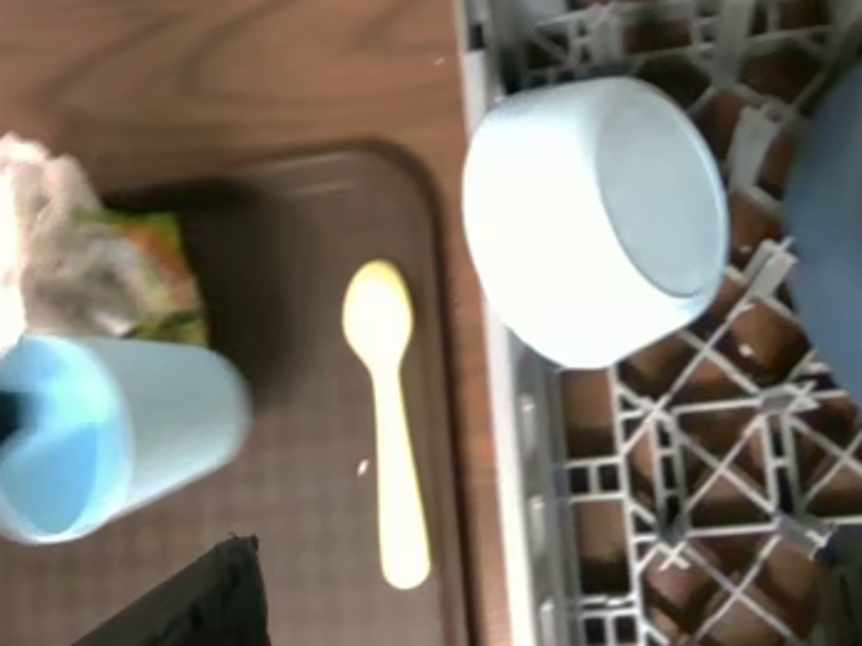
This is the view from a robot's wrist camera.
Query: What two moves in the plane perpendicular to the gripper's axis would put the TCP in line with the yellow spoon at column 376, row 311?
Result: 77 mm to the left, then 99 mm down
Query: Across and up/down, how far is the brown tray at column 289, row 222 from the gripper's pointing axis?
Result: 129 mm to the left, then 65 mm down
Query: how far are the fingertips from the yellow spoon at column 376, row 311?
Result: about 322 mm
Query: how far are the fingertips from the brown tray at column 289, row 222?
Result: about 367 mm
